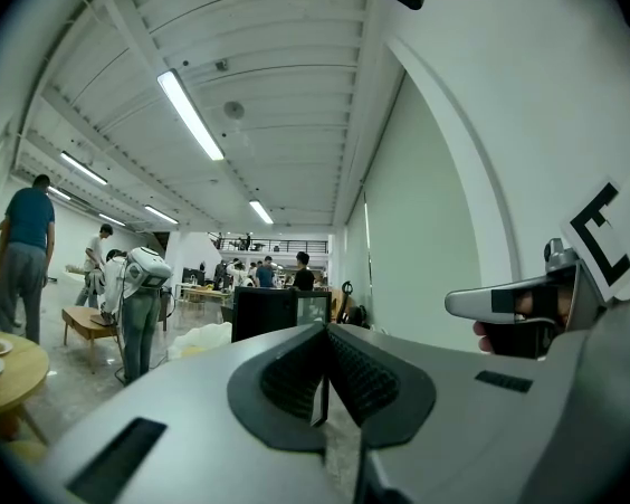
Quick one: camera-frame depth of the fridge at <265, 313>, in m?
Roughly 1.048 meters from the viewpoint.
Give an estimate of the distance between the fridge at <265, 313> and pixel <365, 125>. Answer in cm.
roughly 199.3 centimeters
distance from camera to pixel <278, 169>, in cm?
The camera is 271.9 centimeters from pixel <278, 169>.
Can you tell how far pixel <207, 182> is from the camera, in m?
I'd say 3.018 meters.
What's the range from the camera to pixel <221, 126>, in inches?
Estimated at 68.3 inches.
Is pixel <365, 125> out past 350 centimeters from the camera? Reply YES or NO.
NO.
